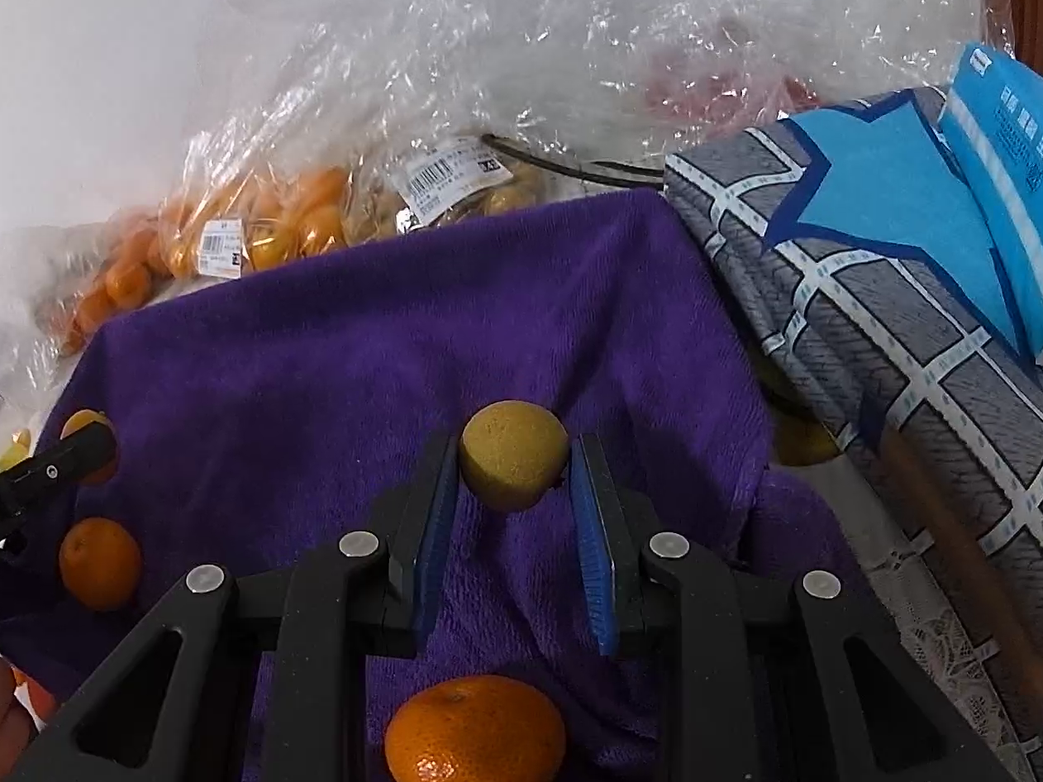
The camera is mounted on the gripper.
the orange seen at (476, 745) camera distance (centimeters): 7.6
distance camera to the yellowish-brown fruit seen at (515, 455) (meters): 0.112
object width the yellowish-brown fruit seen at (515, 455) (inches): 1.1
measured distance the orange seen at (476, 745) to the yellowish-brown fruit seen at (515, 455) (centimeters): 6.6
